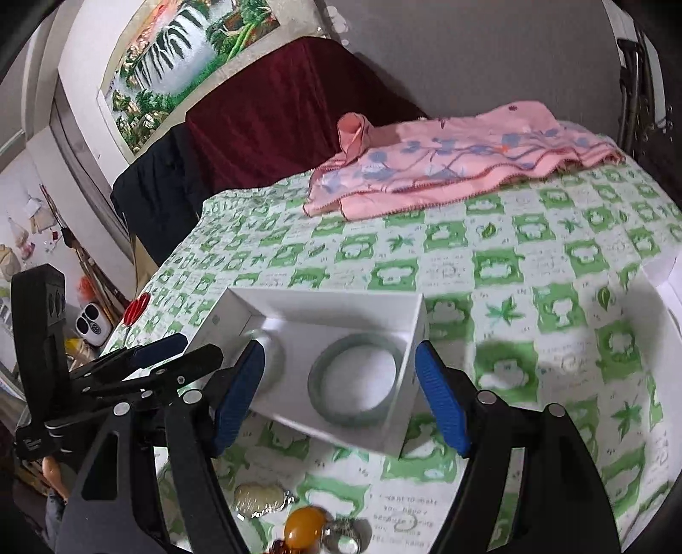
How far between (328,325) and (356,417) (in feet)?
0.269

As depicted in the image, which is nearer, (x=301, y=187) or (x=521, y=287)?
(x=521, y=287)

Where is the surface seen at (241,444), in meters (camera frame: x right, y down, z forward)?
(-0.075, 0.127, 0.163)

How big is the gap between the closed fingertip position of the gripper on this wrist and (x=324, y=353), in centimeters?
6.6

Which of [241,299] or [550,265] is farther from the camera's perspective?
[241,299]

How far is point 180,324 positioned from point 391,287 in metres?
0.279

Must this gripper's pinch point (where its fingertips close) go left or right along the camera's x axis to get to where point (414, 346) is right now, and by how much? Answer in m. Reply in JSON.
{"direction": "right", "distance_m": 0.041}

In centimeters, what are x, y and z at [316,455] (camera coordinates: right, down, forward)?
(-1.4, 11.5, 14.2)

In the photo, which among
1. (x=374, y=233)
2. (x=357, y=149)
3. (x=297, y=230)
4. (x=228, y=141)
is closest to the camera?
(x=374, y=233)

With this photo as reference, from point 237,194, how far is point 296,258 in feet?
1.315

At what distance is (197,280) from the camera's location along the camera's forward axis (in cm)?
38.1

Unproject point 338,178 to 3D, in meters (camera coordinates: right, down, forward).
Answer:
(0.000, -0.161, 0.400)

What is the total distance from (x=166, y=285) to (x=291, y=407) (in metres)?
0.403

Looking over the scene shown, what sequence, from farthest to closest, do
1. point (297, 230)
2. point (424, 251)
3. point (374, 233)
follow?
point (297, 230) > point (374, 233) > point (424, 251)

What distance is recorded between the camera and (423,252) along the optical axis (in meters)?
0.236

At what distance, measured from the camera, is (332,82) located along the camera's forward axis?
1.280 ft

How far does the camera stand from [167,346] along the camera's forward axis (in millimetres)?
193

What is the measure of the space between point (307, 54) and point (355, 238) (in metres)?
0.373

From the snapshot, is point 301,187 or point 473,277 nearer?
point 473,277

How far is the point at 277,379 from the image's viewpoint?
0.644ft

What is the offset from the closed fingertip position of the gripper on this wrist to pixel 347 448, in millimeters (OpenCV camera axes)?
(4, 70, 11)

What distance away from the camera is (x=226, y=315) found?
0.235 m

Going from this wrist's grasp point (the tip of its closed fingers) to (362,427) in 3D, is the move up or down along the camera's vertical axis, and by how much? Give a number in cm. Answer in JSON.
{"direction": "down", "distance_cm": 5.7}

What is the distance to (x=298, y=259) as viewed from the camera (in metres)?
0.304

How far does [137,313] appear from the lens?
400mm

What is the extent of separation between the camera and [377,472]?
12.2 centimetres

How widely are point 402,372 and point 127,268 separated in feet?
9.538
